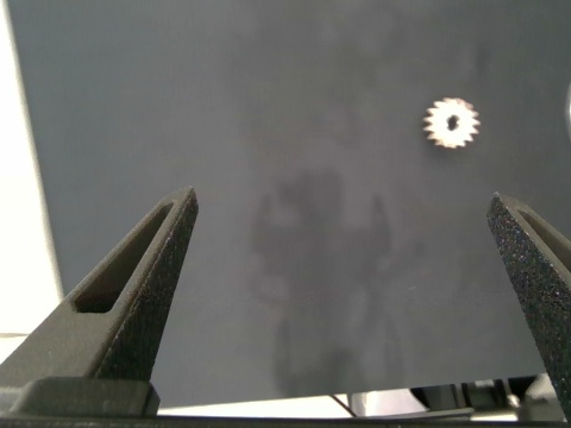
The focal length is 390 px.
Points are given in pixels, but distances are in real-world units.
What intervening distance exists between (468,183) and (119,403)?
1.193 ft

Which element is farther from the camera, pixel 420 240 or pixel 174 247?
pixel 420 240

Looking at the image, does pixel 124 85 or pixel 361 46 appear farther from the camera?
pixel 124 85

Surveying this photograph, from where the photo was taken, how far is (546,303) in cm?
8.9

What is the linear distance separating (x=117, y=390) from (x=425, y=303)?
361 millimetres

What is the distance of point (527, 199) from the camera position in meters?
0.355

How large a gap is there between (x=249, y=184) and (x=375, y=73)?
15.9 centimetres

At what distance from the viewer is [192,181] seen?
15.08 inches

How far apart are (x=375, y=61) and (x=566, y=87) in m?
0.180

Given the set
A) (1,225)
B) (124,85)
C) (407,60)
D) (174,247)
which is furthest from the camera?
(1,225)

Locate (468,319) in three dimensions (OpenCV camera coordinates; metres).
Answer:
(0.183, 0.106, 0.375)

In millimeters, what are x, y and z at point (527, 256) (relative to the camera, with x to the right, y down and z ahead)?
(64, 11, 97)

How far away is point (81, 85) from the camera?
380 millimetres

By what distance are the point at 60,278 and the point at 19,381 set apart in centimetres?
39.2

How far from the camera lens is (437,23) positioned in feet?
1.131

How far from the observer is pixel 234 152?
37.6 centimetres

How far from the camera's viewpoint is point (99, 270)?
0.090m

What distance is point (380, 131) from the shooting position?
361mm

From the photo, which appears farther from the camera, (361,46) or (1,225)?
(1,225)

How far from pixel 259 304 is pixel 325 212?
0.377 feet

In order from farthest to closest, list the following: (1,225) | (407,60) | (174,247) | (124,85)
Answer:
(1,225), (124,85), (407,60), (174,247)

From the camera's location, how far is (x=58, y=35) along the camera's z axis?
0.376m

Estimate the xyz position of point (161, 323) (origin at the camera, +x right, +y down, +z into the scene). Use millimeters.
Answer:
(-30, 27, 96)
